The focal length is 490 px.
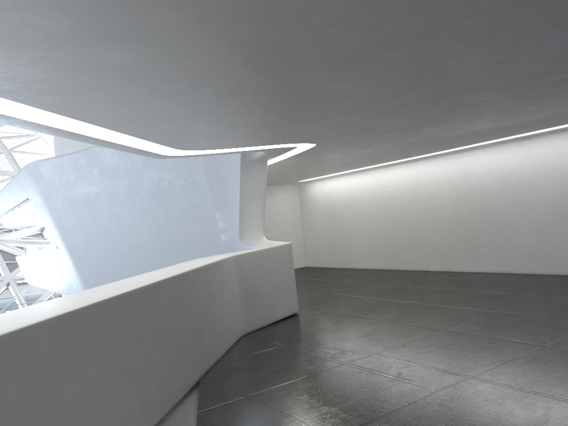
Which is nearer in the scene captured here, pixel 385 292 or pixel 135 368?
pixel 135 368

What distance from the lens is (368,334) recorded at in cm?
913

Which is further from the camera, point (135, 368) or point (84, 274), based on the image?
point (84, 274)

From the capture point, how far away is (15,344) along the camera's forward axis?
3.82 m

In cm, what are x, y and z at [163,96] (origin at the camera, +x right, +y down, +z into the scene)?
(-133, -128, 544)

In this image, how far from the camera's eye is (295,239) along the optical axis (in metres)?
22.4

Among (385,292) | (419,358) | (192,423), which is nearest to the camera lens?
(192,423)

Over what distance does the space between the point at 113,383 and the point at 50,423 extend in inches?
40.7

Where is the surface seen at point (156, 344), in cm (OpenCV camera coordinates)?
(-161, 166, 620)

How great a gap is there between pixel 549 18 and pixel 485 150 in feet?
35.2

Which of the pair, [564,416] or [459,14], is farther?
[564,416]

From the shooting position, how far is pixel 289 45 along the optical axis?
14.6 feet

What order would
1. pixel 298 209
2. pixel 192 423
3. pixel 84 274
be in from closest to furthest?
pixel 192 423 → pixel 84 274 → pixel 298 209

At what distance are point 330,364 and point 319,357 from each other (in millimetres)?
442

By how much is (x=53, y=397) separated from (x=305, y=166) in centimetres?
1208

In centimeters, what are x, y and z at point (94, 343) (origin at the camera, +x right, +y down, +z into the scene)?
(-188, 129, 487)

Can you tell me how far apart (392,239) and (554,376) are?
12.1 m

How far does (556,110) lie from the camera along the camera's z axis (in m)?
9.77

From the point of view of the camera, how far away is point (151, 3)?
129 inches

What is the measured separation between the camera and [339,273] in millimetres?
18741

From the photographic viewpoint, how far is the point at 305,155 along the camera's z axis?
1263cm

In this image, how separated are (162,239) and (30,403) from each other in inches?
524

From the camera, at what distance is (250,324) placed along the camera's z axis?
1037 cm
